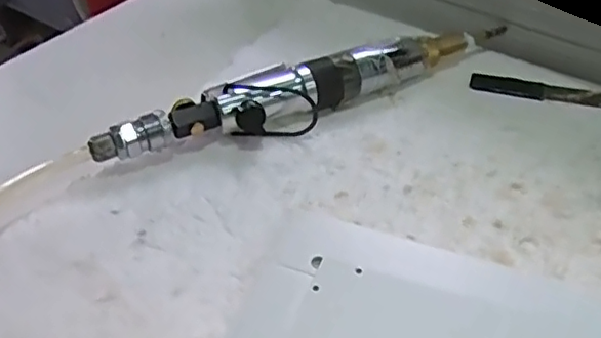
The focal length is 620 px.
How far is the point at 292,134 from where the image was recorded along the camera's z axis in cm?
40.8

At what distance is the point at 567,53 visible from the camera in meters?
0.48

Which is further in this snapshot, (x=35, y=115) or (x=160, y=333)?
(x=35, y=115)

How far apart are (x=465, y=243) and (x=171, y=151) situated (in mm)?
187

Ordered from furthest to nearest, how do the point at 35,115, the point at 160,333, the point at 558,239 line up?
the point at 35,115 → the point at 558,239 → the point at 160,333

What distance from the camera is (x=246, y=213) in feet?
1.18

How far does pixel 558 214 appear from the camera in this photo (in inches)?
14.17

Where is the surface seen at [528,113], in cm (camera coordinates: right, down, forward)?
(15.8, -3.9, 43.4)

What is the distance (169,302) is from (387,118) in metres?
0.20

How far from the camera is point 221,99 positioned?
1.268 feet

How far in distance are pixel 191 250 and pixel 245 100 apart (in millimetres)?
105

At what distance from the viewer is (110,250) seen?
1.105ft

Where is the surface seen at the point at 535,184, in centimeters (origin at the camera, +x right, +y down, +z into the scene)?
(14.3, 1.0, 37.8)

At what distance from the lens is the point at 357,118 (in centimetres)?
42.4

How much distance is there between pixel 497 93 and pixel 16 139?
403 mm

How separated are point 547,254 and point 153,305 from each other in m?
0.21

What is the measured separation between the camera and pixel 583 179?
383 mm

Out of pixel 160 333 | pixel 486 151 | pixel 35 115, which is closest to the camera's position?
pixel 160 333

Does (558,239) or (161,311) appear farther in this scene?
(558,239)

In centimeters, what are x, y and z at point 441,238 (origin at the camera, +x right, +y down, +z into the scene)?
(7.8, 3.8, 34.6)

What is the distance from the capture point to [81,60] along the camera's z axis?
574mm

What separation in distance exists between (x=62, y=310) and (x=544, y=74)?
368 mm

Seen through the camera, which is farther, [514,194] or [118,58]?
[118,58]
